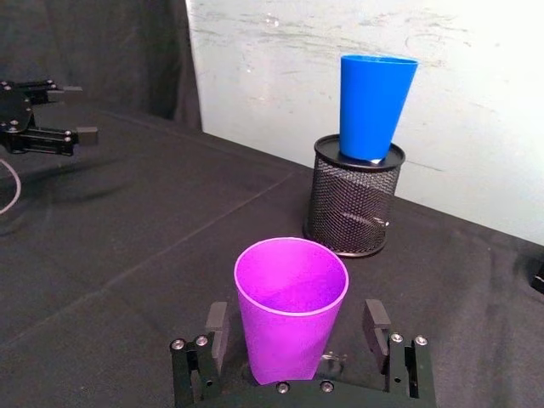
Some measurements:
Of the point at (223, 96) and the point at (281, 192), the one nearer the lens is the point at (281, 192).
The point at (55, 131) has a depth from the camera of 32.1 cm.
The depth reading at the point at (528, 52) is 50.9 cm.
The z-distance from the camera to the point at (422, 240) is 36.3 cm.
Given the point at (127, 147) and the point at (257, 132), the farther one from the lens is the point at (257, 132).
